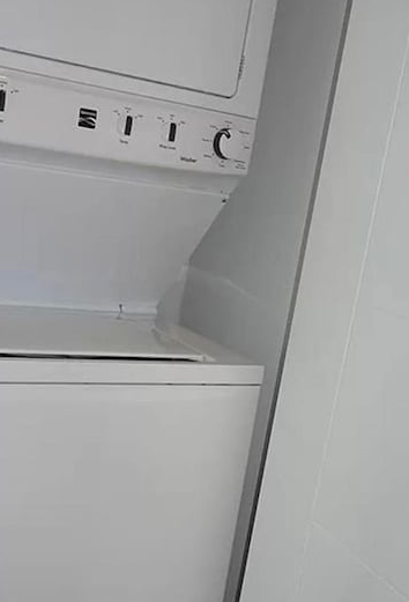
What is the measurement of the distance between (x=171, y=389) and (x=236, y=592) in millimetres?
413

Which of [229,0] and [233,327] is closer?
[229,0]

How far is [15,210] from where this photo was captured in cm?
123

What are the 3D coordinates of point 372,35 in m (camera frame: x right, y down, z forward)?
(0.23, -0.37, 1.17)

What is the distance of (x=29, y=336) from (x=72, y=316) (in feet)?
0.42

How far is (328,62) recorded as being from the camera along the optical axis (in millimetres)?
1203

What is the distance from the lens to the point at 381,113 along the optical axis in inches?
46.3

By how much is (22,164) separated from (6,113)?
0.13 m

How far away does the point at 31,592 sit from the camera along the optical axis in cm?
135

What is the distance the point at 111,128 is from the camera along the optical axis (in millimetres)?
1125

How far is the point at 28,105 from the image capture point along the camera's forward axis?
42.4 inches

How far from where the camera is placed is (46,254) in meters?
1.29

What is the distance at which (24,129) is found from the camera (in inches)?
43.2

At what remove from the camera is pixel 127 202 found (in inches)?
52.9

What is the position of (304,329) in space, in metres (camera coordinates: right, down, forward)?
(0.16, 0.04, 1.33)

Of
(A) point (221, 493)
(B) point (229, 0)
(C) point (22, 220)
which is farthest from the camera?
(A) point (221, 493)

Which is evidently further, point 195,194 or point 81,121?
point 195,194

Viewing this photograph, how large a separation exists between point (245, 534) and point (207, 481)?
123 millimetres

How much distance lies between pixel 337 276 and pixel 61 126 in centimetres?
46

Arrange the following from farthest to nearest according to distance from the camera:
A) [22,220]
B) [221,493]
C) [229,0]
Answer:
1. [221,493]
2. [22,220]
3. [229,0]

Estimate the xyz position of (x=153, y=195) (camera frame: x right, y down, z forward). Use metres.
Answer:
(-0.08, -0.17, 1.35)

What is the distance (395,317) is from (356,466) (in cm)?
24

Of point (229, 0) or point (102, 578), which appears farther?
point (102, 578)
